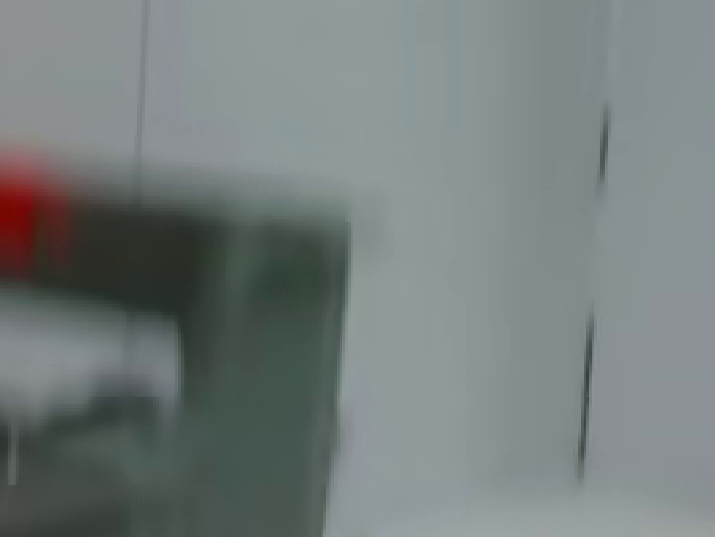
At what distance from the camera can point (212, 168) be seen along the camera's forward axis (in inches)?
27.84

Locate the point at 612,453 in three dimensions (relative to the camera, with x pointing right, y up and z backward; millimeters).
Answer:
(149, -108, -997)

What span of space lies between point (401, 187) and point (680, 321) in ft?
0.762

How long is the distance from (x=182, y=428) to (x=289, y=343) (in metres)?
0.035

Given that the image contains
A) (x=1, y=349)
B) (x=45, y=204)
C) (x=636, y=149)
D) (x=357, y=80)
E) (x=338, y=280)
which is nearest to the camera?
(x=338, y=280)

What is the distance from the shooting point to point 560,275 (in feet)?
3.142

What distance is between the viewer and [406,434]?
852 mm

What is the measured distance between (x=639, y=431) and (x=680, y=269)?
3.88 inches

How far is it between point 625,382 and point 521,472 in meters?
0.092

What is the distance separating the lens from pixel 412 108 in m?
0.824

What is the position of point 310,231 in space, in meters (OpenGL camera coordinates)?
(-0.009, 0.007, -0.333)

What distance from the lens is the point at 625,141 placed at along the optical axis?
3.221 feet

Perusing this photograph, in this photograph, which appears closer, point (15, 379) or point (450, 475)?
point (15, 379)

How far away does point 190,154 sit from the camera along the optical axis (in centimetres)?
69.5

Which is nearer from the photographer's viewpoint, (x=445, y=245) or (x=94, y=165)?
(x=94, y=165)

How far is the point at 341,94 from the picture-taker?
775 millimetres

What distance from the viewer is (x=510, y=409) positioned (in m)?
0.933

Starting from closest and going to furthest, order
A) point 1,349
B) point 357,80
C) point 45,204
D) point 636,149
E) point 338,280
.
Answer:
point 338,280, point 45,204, point 1,349, point 357,80, point 636,149

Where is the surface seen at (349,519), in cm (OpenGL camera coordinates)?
(-0.4, -12.0, -80.4)

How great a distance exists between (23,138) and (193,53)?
0.099 metres

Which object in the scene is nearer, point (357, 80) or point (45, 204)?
point (45, 204)

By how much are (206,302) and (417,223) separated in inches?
21.31

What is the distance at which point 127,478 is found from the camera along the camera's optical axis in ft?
0.963
